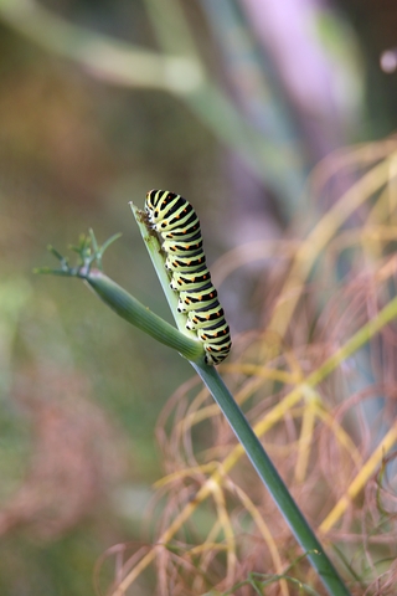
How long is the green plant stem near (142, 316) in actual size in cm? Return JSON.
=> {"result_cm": 2.7}
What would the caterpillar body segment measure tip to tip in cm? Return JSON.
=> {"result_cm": 4.1}
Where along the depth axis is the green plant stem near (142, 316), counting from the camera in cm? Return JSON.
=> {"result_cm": 18.0}
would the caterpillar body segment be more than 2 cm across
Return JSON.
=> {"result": false}
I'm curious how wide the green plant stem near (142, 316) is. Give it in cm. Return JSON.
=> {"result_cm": 0.4}
